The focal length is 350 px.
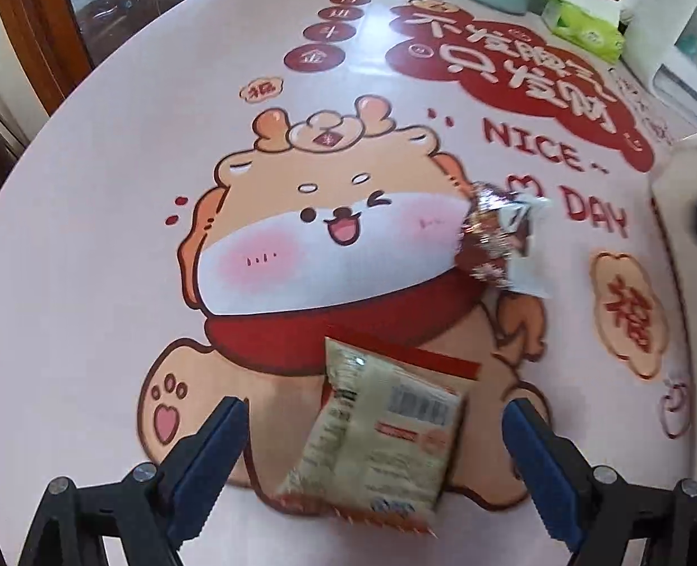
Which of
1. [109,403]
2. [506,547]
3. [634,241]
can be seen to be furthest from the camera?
[634,241]

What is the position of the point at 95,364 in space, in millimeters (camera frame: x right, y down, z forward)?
(-140, 41, 148)

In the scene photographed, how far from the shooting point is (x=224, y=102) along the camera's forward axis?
0.770 feet

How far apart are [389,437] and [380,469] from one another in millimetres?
14

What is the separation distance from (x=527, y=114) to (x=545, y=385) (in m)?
0.233

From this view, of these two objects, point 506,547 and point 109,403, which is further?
point 109,403

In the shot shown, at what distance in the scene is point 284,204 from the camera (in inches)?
7.52

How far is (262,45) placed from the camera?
0.918 ft

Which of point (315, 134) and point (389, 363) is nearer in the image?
point (389, 363)

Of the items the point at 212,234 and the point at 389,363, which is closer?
the point at 389,363

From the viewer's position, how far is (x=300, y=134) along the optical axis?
0.217m

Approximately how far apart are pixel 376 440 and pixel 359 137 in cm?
18.5

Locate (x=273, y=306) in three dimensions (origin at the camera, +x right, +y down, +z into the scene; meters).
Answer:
(-0.037, 0.011, 0.165)

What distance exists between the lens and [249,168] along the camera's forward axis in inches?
7.98

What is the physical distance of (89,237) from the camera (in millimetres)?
181

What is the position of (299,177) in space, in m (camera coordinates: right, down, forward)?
(-0.030, -0.063, 0.200)

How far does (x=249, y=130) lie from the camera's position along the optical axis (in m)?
0.219

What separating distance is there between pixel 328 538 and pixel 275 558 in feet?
0.090

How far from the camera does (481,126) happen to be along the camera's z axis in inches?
9.15

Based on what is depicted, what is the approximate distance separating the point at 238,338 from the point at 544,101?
0.336m

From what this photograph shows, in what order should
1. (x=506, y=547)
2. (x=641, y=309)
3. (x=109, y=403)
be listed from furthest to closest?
(x=641, y=309) > (x=109, y=403) > (x=506, y=547)

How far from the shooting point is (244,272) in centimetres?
17.2

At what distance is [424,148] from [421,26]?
0.238 meters
